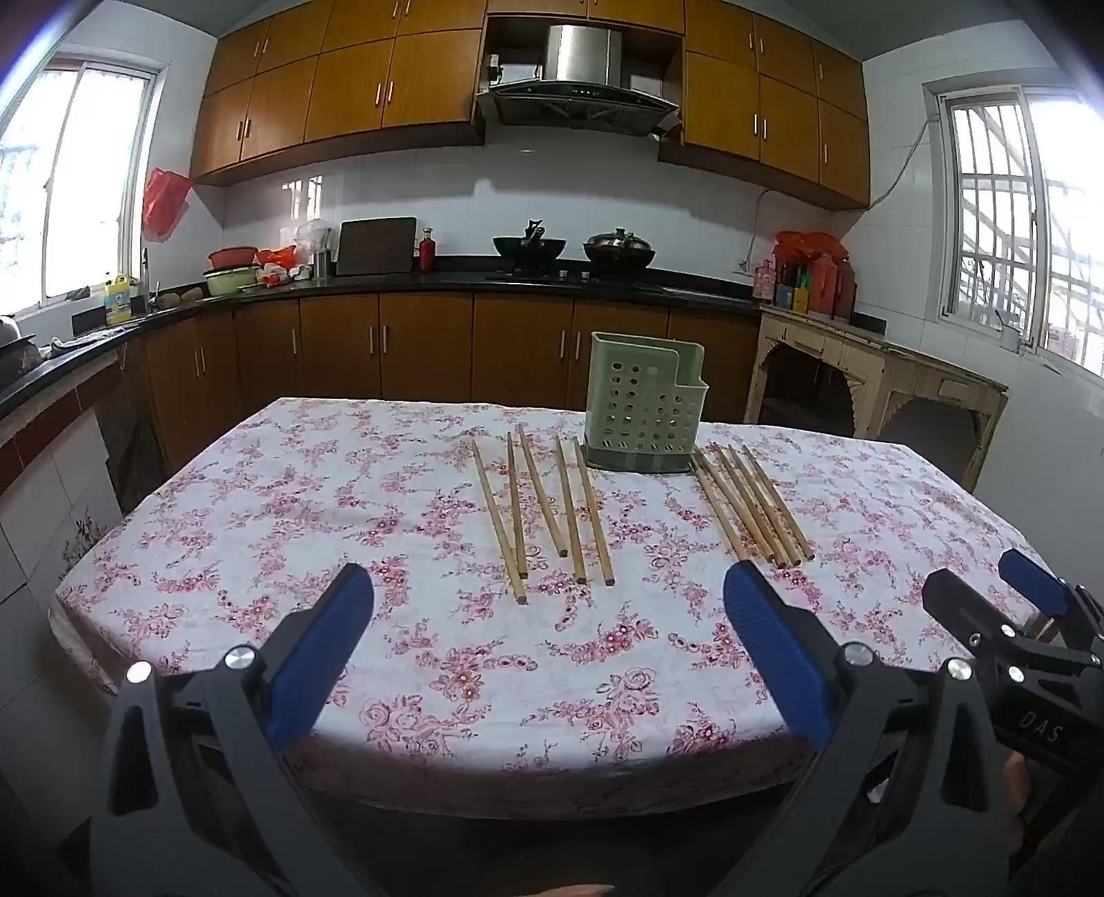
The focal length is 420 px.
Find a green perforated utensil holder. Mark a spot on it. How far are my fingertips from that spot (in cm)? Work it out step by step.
Where the fingertips would meet: at (550, 561), depth ≈ 13.1 cm
Green perforated utensil holder: at (646, 394), depth ≈ 44.2 cm
Forward = object depth - fingertip depth = 44.2 - 13.1 = 31.1 cm
Right of the fingertips ≈ 10.2 cm
Down from the fingertips ≈ -9.5 cm
Straight-line distance = √(forward² + right² + down²) = √(31.1² + 10.2² + (-9.5)²) = 34.1 cm
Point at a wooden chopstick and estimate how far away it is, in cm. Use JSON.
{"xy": [592, 506], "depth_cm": 40.3}
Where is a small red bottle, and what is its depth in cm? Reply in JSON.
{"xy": [427, 250], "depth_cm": 187.3}
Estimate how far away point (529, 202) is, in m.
1.858
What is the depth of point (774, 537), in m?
0.369
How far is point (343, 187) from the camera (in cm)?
175.1
